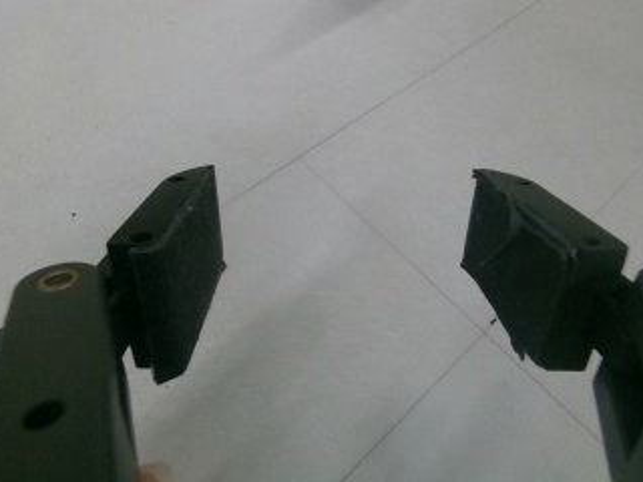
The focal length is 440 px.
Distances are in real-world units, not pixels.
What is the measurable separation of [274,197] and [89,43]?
0.122 metres

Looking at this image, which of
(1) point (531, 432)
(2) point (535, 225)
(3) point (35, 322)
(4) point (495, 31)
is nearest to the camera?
(3) point (35, 322)

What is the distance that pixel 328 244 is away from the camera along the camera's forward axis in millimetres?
152

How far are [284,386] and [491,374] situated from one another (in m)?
0.062

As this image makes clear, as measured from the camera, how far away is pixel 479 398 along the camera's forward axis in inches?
5.02

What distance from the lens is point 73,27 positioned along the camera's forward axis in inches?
7.93

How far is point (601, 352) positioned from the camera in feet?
0.255

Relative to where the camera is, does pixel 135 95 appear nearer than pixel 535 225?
No

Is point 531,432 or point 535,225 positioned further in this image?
point 531,432

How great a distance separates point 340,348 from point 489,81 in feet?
0.454

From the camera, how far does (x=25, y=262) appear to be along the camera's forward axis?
5.57 inches

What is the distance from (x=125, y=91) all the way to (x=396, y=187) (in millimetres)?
122

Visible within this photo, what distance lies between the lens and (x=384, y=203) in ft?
0.523

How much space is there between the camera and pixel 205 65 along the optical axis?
193 millimetres

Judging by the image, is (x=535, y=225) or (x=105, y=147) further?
(x=105, y=147)

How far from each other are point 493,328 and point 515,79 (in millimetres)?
119

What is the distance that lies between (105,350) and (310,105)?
0.147 meters

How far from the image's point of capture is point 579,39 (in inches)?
8.34

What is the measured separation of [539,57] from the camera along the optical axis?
203 mm

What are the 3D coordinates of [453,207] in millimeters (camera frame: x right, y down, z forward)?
(48, -12, 159)

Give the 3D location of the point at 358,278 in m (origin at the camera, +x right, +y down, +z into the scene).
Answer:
(0.012, 0.012, 0.146)

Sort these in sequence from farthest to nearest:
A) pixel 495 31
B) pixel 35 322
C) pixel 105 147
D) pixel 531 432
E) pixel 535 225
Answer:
pixel 495 31 → pixel 105 147 → pixel 531 432 → pixel 535 225 → pixel 35 322

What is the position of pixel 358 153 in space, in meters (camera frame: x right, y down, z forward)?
(0.015, -0.034, 0.171)
